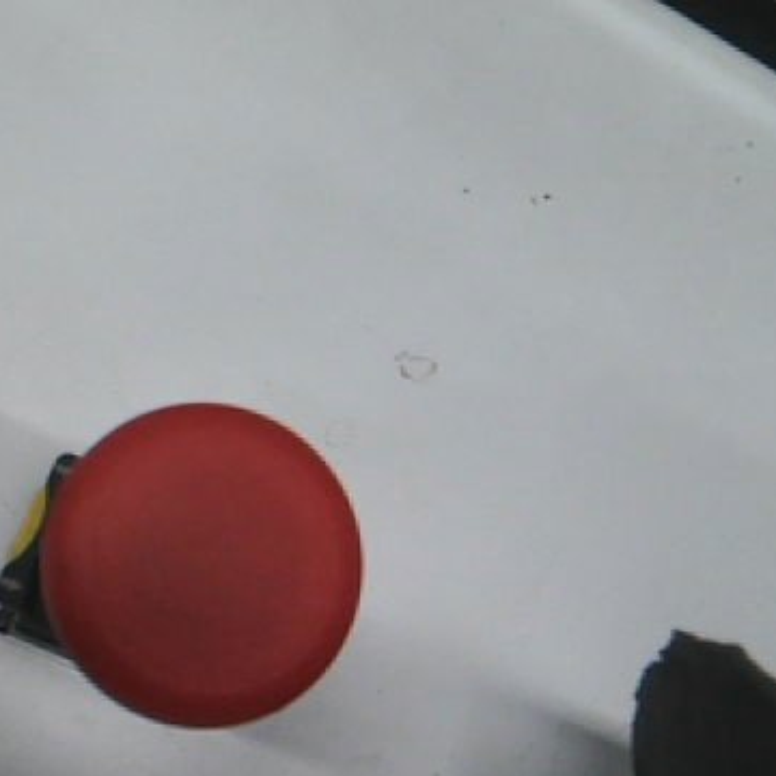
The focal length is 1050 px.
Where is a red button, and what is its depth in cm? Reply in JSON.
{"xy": [201, 555], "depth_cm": 12.3}
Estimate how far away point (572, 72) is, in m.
0.247
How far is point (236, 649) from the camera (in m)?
0.122
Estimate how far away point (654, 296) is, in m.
0.242
